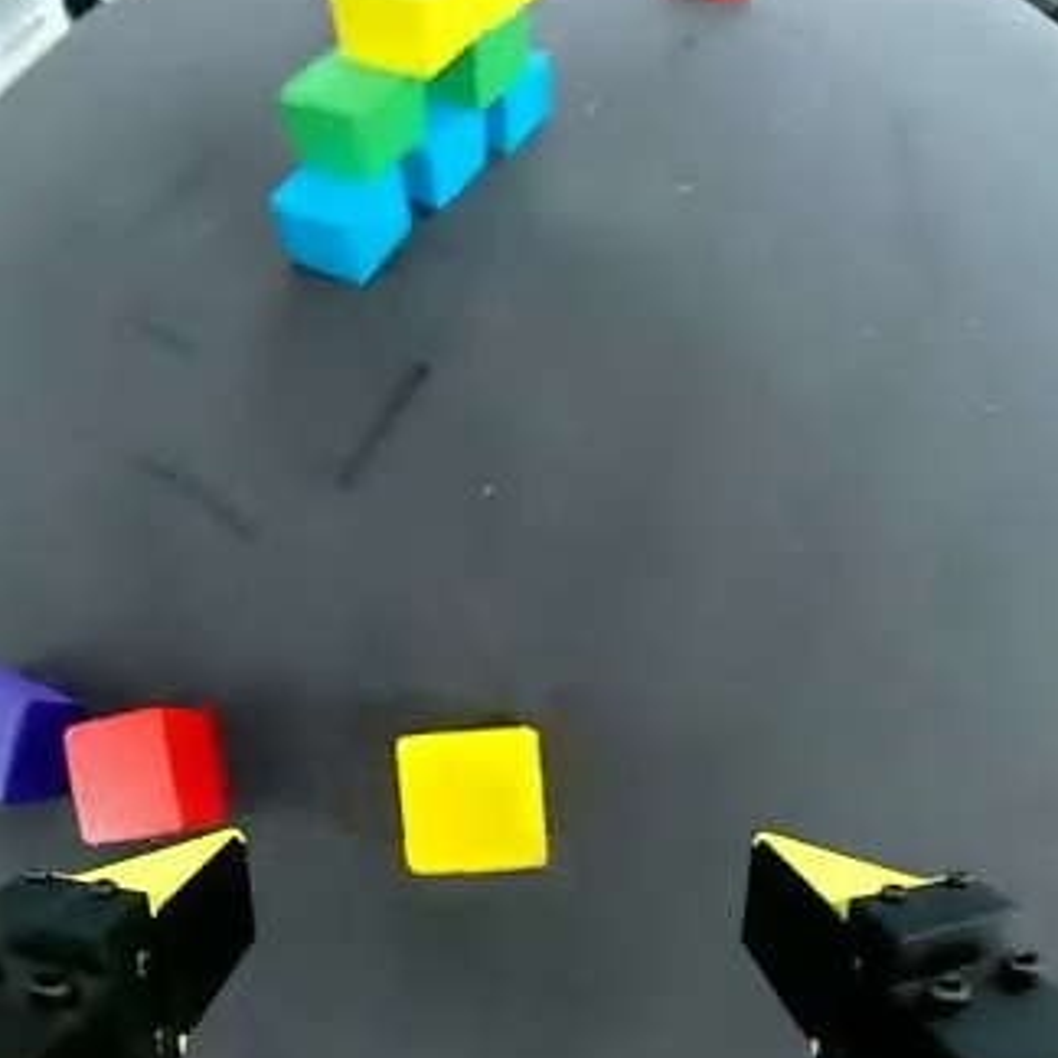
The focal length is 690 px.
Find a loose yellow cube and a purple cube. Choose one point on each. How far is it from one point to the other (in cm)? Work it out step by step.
Loose yellow cube: at (471, 798), depth ~ 14.0 cm
Purple cube: at (11, 729), depth ~ 14.3 cm
Difference across the image ~ 12.0 cm
Depth difference = 14.3 - 14.0 = 0.3 cm
Total distance = sqrt(difference across the image**2 + depth difference**2) = sqrt(12.0**2 + 0.3**2) = 12.0 cm
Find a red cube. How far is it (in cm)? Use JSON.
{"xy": [145, 769], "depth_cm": 14.2}
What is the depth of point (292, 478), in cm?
18.6
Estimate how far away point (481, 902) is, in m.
0.163
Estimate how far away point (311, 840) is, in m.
0.166
